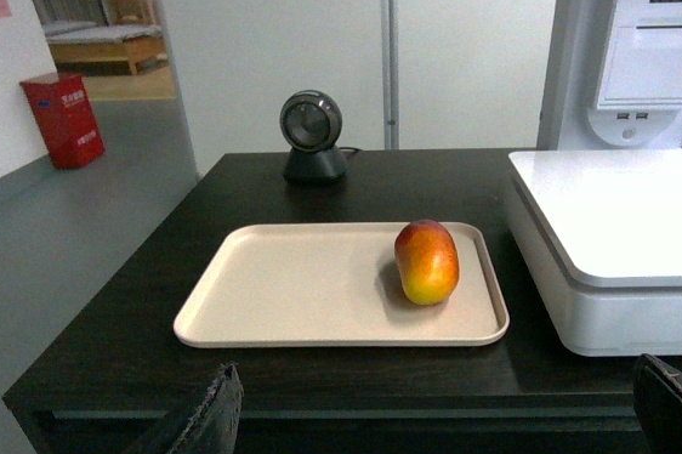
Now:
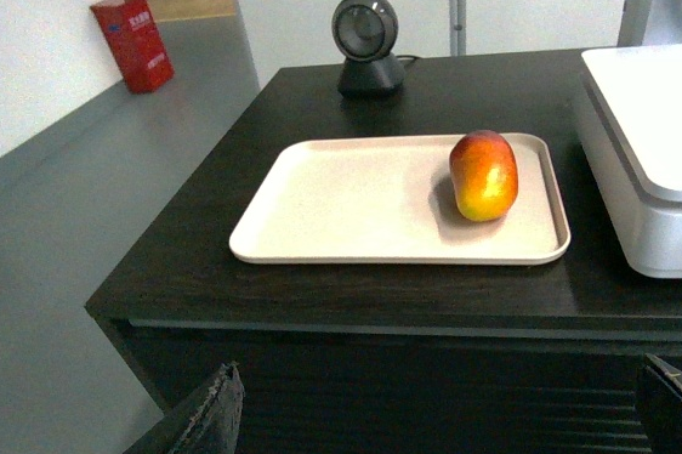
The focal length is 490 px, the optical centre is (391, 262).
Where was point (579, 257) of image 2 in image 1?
[517, 339]
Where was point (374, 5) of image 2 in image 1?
[320, 102]
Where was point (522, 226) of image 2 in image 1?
[464, 309]
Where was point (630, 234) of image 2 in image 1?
[562, 317]
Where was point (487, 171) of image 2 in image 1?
[431, 258]
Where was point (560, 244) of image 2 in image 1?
[500, 326]
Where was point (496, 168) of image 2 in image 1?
[439, 254]
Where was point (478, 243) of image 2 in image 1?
[425, 325]
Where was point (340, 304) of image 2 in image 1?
[290, 388]
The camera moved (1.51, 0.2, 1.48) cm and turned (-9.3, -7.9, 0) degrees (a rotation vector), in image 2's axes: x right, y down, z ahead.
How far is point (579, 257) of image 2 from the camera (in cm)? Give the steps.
Same point in image 1: (517, 339)
Lens distortion: small
Without the rotation = (517, 339) rotated by (9.3, 7.9, 0) degrees = (590, 260)
Shift in x = 590 - 579 = 11 px
Pixels from centre = 590 - 391 = 199 px
Depth = (focal length × move right - pixels from centre × move ahead) / shift = (490 × 1.51 - 199 × 1.48) / 11 = (739.9 - 294.52) / 11 = 445.38 / 11 = 40.5 cm
